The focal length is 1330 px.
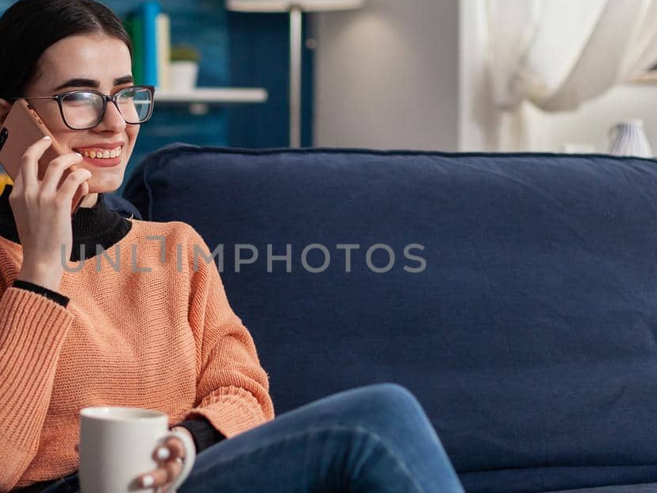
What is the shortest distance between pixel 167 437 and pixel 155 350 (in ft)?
1.30

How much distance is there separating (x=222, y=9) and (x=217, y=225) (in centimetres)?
266

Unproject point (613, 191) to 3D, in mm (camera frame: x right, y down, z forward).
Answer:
(434, -84, 2071)

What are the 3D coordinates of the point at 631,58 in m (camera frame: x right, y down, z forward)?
(0.75, -0.46, 3.36)

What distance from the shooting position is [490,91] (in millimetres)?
3690

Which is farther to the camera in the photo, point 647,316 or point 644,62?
point 644,62

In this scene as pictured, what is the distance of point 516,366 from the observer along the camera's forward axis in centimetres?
189

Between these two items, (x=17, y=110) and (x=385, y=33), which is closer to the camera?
(x=17, y=110)

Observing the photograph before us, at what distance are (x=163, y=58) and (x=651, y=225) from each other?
226 cm

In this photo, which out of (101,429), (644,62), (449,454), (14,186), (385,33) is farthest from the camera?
(385,33)

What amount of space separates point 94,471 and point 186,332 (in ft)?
1.49

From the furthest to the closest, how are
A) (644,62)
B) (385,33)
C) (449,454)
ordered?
(385,33) → (644,62) → (449,454)

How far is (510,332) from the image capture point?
6.25 ft

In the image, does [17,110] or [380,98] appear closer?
[17,110]

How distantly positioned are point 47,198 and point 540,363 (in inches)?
30.4

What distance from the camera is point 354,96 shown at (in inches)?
168

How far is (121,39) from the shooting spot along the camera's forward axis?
1650mm

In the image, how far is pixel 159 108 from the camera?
4.21 meters

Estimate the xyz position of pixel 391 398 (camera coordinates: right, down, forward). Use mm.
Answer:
(60, 146, 1287)

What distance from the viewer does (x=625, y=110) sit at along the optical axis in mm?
3563

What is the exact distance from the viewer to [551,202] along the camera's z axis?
6.63 ft

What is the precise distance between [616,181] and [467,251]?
31 cm

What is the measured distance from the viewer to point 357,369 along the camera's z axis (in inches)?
71.5
